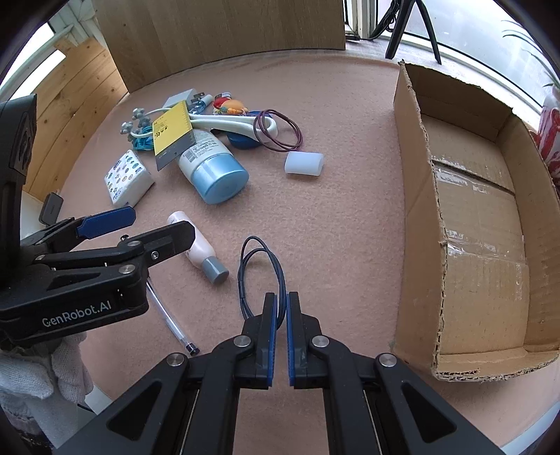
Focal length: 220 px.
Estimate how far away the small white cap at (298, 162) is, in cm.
17.9
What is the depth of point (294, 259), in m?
0.15
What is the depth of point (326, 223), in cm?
15.9
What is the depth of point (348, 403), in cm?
4.6
